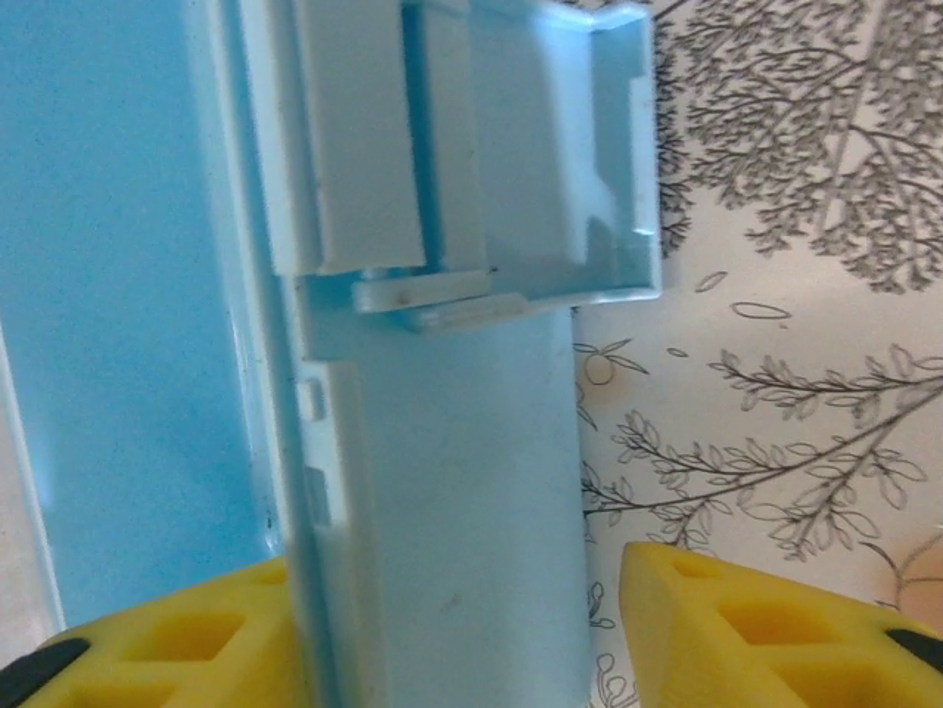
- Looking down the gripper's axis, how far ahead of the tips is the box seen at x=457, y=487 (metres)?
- Depth-wise, along the approach, the box seen at x=457, y=487 lies in front of the fingers by 0.005 m.
